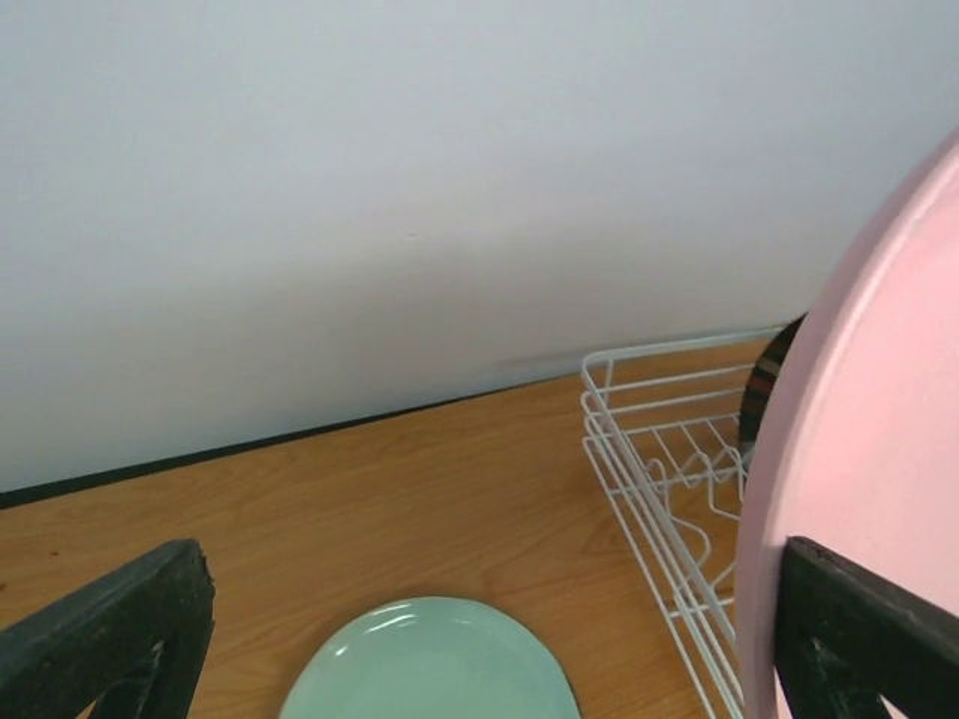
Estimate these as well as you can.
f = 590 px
Relative to the pink plate located at (850,472), the mint green plate located at (427,658) is on the left in the image.
Pushing the mint green plate located at (427,658) to the pink plate located at (850,472) moves it, in depth from the camera, closer
The vertical direction in the picture that takes the mint green plate located at (427,658) to the pink plate located at (850,472) is up.
